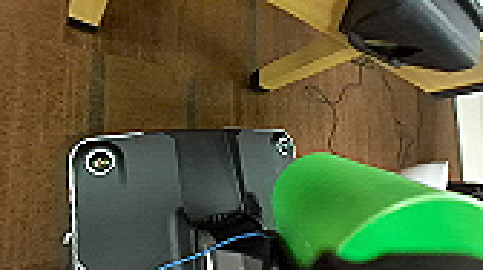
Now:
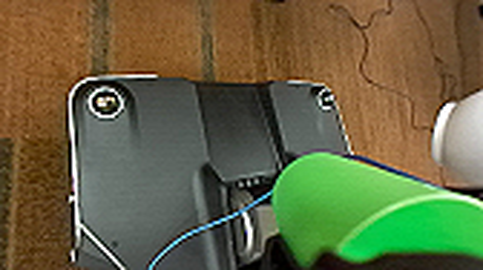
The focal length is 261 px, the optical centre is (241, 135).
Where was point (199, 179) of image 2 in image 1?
[174, 221]
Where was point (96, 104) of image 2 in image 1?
[92, 164]
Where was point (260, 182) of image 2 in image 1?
[224, 219]
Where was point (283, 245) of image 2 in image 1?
on the gripper
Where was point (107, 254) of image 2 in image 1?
out of view
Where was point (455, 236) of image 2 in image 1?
on the gripper
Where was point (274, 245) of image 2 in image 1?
on the gripper
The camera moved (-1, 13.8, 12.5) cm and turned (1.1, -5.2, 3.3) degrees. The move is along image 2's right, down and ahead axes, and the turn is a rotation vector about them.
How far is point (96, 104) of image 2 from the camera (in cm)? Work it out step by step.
In image 1: (92, 164)
Lens distortion: small
Corrected for the turn = (92, 164) rotated by (-1.1, 5.2, -3.3) degrees = (124, 175)
Shift in y = 175 - 104 = 71 px
Pixels from centre = 175 - 135 = 40 px
Depth = (focal length * move down - pixels from centre * move ahead) / shift = (261 * 13.8 - 40 * 12.5) / 71 = (3601.8 - 500) / 71 = 3101.8 / 71 = 43.7 cm
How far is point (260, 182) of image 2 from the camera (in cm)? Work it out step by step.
In image 1: (224, 219)
Lens distortion: small
Corrected for the turn = (224, 219) rotated by (-1.1, 5.2, -3.3) degrees = (253, 225)
Shift in y = 225 - 182 = 43 px
Pixels from centre = 225 - 135 = 90 px
Depth = (focal length * move down - pixels from centre * move ahead) / shift = (261 * 13.8 - 90 * 12.5) / 43 = (3601.8 - 1125) / 43 = 2476.8 / 43 = 57.6 cm
